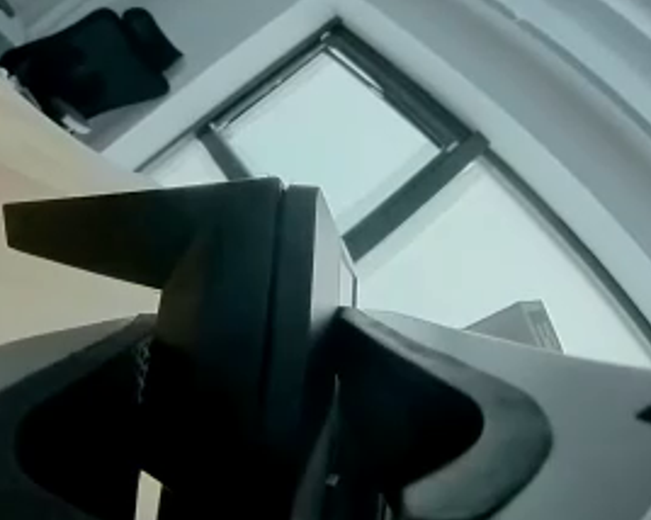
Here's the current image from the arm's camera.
the surface at (x=278, y=302) vs the surface at (x=146, y=100) farther	The surface at (x=146, y=100)
depth at the surface at (x=426, y=302)	1.55 m
the surface at (x=66, y=40) depth value	1.04 m
range to the surface at (x=151, y=95)	1.28 m
camera depth of the surface at (x=506, y=161)	1.50 m
